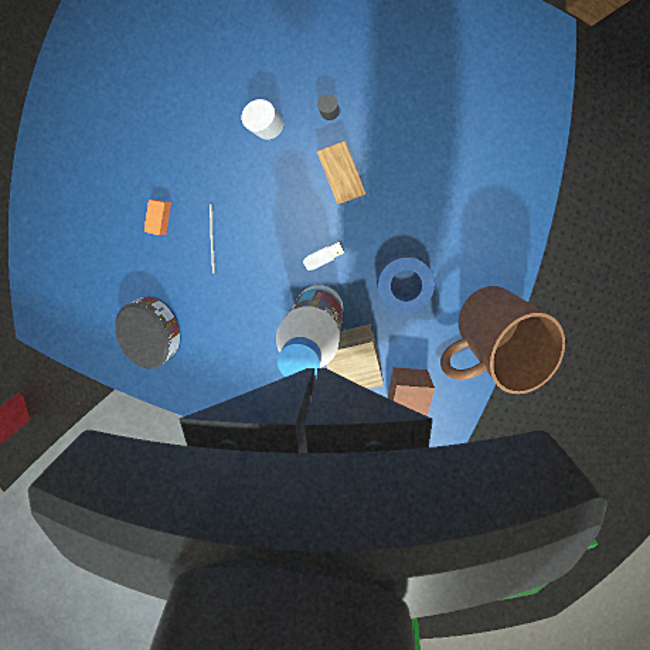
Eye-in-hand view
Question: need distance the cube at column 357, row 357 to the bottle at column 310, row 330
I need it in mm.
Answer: 85 mm

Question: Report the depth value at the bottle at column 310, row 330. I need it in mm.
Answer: 239 mm

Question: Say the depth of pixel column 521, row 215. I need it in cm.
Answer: 28.9 cm

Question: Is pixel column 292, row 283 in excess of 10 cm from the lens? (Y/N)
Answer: Y

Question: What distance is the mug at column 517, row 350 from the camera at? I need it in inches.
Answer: 12.2 in

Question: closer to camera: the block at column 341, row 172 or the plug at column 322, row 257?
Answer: the block

